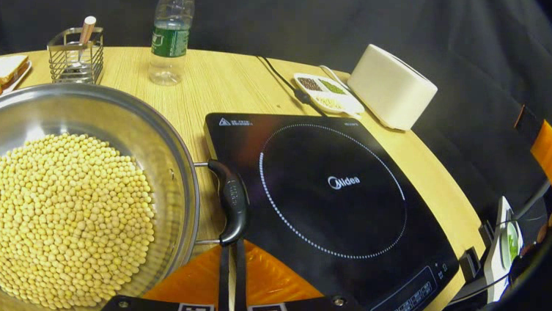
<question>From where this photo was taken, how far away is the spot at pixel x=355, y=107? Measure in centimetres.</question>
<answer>48.5 cm</answer>
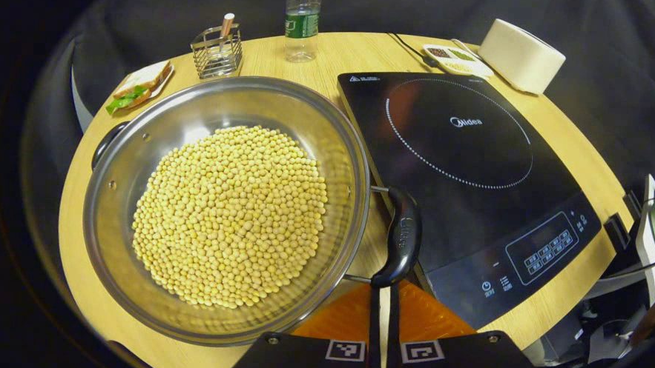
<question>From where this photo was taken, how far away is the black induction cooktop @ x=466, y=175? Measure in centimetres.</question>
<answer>18.0 cm</answer>
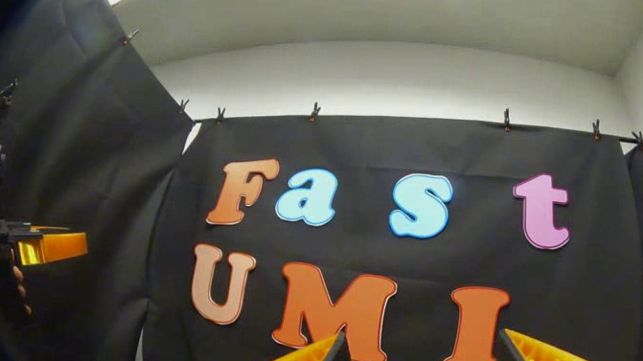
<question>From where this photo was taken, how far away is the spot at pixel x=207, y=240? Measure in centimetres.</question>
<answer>96.7 cm</answer>
